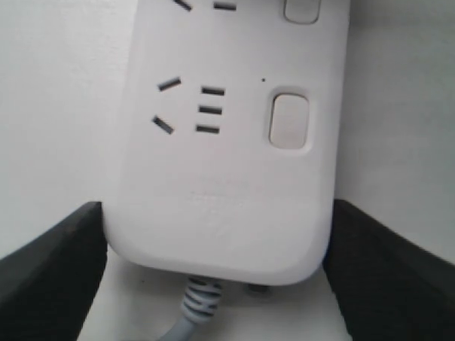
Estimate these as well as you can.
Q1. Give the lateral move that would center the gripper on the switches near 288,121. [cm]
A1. My estimate is 2.1 centimetres to the right.

